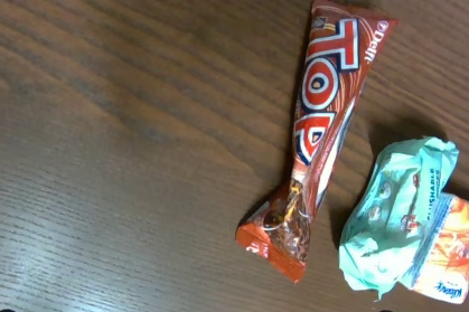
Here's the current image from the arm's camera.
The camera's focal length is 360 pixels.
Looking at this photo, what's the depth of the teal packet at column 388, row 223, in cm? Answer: About 24.6 centimeters.
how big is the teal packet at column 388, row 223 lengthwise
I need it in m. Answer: Looks like 0.114 meters.
